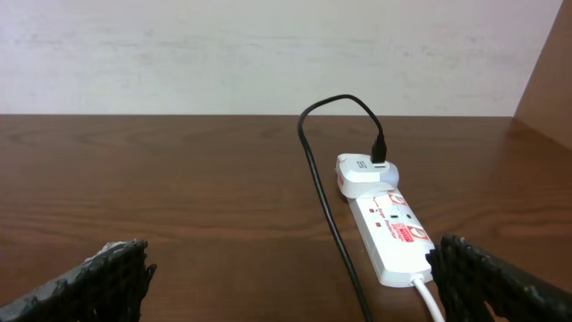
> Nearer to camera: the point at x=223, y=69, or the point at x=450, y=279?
The point at x=450, y=279
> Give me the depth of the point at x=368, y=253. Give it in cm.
30 cm
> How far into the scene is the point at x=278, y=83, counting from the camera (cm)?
59 cm
